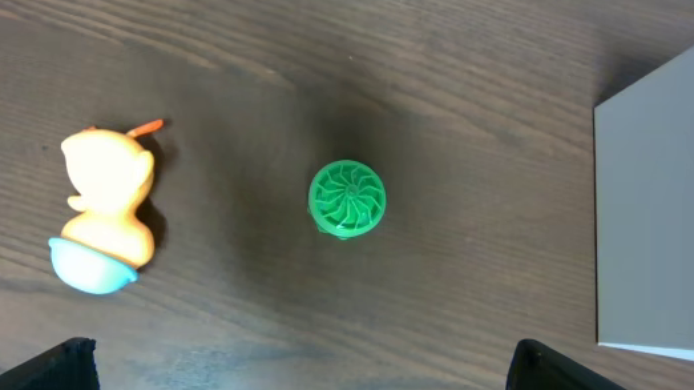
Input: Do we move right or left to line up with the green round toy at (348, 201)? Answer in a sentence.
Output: In this image, the green round toy at (348, 201) sits on the gripper's right.
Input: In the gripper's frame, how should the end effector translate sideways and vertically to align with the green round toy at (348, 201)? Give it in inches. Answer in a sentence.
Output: In gripper coordinates, pointing the fingers straight at the green round toy at (348, 201) calls for a shift of 1.3 inches to the right and 1.9 inches down.
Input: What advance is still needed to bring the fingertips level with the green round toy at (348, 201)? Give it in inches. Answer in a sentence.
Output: Depth-wise, along the approach, the green round toy at (348, 201) lies in front of the fingers by 7.3 inches.
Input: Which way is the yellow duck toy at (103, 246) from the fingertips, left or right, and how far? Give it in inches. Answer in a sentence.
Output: The left/right gap between the gripper fingers and the yellow duck toy at (103, 246) measures 4.4 inches to the left.
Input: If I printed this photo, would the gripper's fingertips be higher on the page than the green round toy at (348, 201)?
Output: No.
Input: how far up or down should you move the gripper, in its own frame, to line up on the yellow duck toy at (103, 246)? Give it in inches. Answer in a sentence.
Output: The TCP, moving up or down in the gripper's frame to center on the yellow duck toy at (103, 246), needs to go 2.3 inches down.
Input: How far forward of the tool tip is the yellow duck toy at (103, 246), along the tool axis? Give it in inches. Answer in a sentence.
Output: Only counting the approach direction, the yellow duck toy at (103, 246) is forward of the fingertip plane by 5.7 inches.
